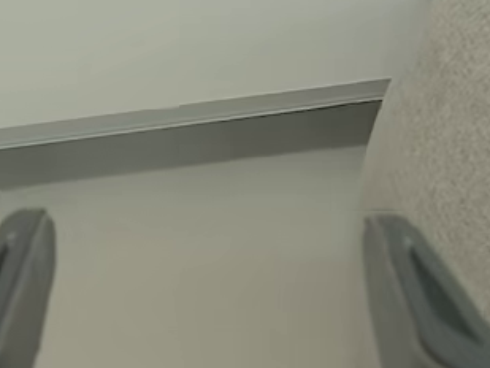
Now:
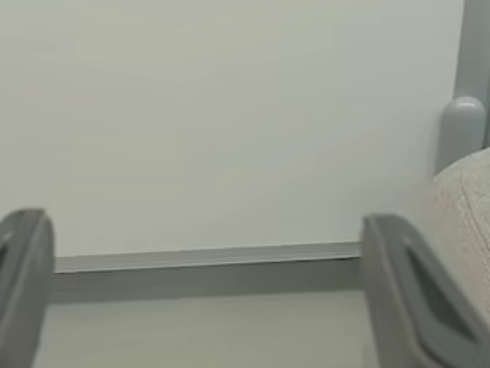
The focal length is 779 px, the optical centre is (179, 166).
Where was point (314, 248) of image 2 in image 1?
[293, 97]
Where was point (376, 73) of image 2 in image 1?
out of view
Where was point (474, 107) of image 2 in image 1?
out of view
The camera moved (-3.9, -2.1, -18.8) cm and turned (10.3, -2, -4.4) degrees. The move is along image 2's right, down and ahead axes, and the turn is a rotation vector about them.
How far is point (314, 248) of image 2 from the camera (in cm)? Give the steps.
Match in image 1: (293, 97)
Lens distortion: small
Without the rotation = (293, 97) rotated by (-10.3, 2, 4.4) degrees = (321, 247)
Disparity in x = 321 − 314 = 7 px, too small to triangulate
Estimated depth ≈ 77.7 cm
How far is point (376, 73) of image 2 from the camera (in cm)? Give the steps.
Match in image 1: out of view, so can't triangulate
Estimated depth ≈ 68.3 cm
